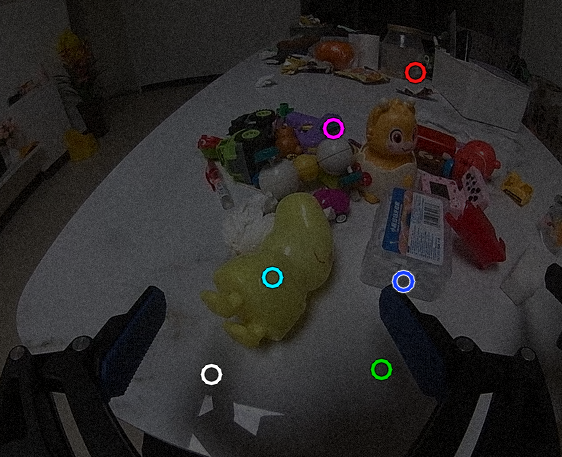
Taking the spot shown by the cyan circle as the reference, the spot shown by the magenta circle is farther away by 0.082 m.
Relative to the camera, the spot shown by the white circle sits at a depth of 0.141 m.
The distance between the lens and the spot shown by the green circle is 0.137 m.
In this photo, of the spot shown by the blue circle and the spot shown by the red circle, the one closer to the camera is the spot shown by the blue circle.
